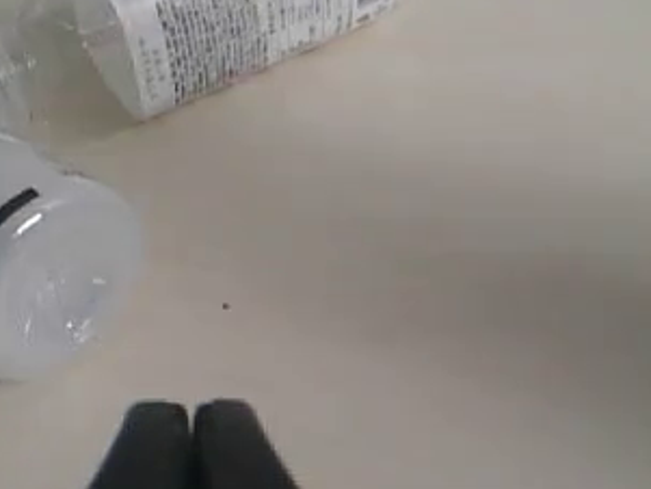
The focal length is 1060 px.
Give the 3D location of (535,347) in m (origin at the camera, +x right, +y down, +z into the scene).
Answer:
(0.061, 0.030, 0.331)

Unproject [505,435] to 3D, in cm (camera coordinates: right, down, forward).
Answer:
(4.9, 5.3, 31.0)

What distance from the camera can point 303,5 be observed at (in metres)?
0.399

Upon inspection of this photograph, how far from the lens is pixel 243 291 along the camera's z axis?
1.140ft

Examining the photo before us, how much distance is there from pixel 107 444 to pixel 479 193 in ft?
0.502

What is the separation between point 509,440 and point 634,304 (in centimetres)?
6.4

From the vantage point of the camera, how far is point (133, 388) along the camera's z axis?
0.323 metres

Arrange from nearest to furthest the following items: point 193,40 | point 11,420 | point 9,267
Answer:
1. point 9,267
2. point 11,420
3. point 193,40

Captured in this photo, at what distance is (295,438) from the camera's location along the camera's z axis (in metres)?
0.311

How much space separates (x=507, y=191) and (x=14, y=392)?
6.99 inches

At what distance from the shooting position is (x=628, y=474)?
11.87 inches

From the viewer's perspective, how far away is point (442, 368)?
326 millimetres

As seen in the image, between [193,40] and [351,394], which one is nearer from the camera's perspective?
[351,394]

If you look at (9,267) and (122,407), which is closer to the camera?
(9,267)

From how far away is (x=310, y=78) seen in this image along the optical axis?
421 mm

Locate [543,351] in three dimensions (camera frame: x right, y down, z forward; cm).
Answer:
(6.3, 3.1, 32.9)

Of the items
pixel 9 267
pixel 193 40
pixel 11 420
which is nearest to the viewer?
pixel 9 267

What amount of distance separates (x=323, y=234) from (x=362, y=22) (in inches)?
4.17

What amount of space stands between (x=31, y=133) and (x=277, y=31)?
104 mm

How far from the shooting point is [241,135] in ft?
1.312

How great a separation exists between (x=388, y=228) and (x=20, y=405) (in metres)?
0.134

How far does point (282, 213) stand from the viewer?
0.371m

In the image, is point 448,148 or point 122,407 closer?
point 122,407
